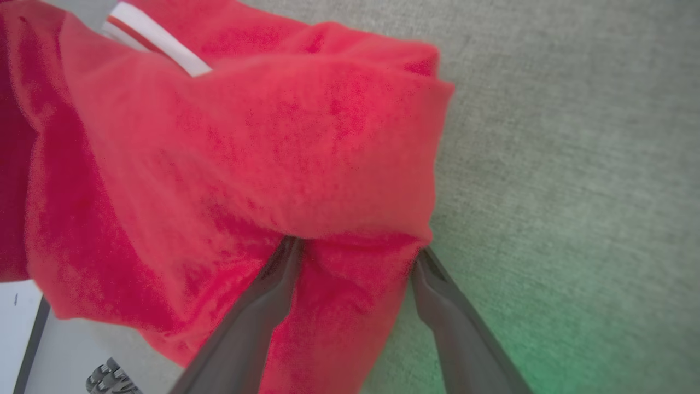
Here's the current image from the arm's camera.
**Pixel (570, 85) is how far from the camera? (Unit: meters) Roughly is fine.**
0.08m from the camera.

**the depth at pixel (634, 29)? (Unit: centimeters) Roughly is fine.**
Around 8cm.

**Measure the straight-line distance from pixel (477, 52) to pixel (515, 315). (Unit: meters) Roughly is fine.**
The distance is about 0.09m.

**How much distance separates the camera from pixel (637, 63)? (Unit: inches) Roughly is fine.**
About 3in.

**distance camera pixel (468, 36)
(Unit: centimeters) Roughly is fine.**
Roughly 9cm.

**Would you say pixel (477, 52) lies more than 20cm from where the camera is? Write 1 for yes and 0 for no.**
0

